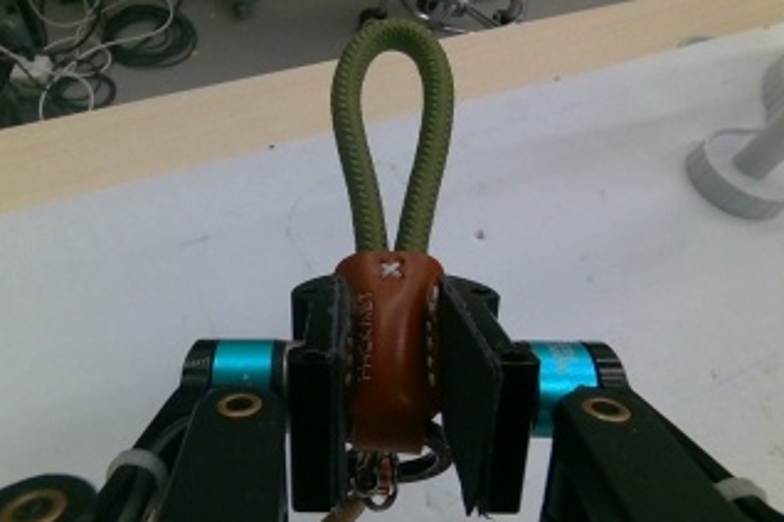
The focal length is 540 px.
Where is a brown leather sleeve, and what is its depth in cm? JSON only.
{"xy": [390, 277], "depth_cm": 9.8}
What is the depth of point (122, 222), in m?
0.259
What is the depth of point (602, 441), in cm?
6.3
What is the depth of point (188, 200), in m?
0.270
